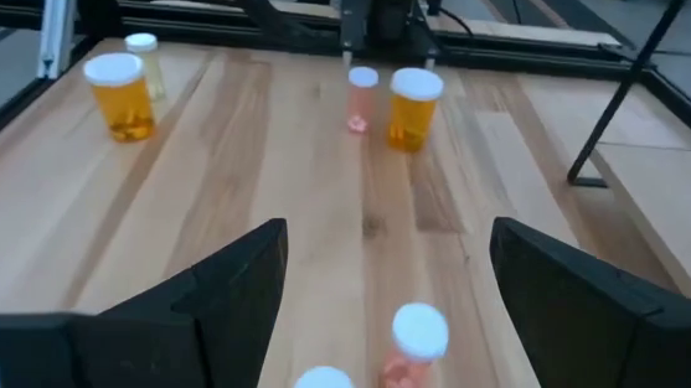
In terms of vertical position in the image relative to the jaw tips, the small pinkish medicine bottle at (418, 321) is further down.
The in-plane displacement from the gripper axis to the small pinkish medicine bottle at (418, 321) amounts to 2.1 cm to the right and 8.1 cm down.
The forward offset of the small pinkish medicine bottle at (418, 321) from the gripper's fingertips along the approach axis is 5.7 cm.
